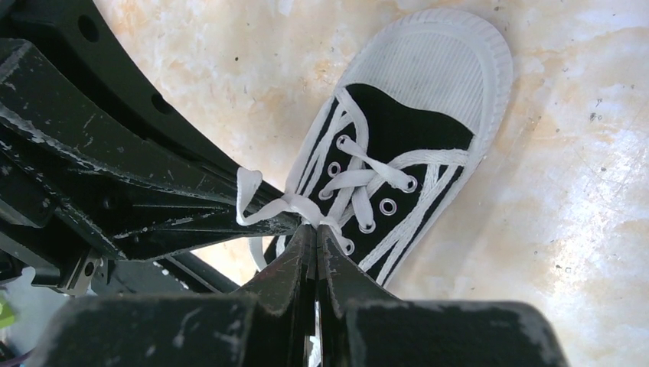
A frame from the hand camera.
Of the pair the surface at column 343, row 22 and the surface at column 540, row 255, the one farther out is the surface at column 343, row 22.
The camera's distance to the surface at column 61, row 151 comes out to 0.092 m.
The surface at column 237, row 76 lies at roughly 0.269 m from the camera.
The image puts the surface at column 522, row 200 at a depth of 0.185 m.
